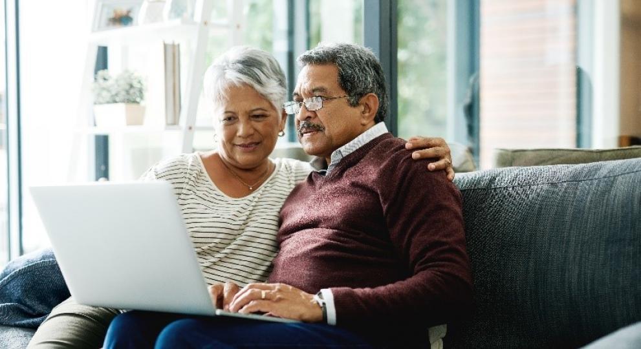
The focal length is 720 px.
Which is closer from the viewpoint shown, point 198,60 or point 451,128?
point 198,60

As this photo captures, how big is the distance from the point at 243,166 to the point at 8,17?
5.96ft

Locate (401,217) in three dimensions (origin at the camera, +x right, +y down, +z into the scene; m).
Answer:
(0.17, 0.09, 1.54)

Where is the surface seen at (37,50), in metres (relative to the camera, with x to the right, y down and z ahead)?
(-1.32, -0.58, 3.34)

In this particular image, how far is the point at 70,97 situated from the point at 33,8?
44 centimetres

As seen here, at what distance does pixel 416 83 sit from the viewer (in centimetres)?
518

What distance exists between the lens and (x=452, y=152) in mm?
2172

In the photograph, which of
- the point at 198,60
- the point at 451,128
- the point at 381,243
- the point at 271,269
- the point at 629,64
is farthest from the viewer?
the point at 451,128

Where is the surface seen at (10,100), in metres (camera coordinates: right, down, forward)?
(-1.41, -0.34, 3.25)

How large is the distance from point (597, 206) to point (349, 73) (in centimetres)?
65

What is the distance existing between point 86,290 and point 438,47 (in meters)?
4.08

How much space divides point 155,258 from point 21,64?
7.51 feet

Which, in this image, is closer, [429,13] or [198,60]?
[198,60]

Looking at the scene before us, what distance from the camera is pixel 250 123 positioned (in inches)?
78.0

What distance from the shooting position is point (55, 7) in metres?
3.42

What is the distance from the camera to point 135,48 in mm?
3574

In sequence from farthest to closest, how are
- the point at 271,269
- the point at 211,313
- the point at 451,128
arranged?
the point at 451,128 → the point at 271,269 → the point at 211,313

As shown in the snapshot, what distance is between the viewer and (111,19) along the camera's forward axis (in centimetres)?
306

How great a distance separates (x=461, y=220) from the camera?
153 centimetres

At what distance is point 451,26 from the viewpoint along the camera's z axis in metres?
5.06

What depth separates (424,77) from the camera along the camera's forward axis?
5195 mm

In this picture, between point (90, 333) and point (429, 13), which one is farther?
point (429, 13)

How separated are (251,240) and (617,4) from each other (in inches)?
126
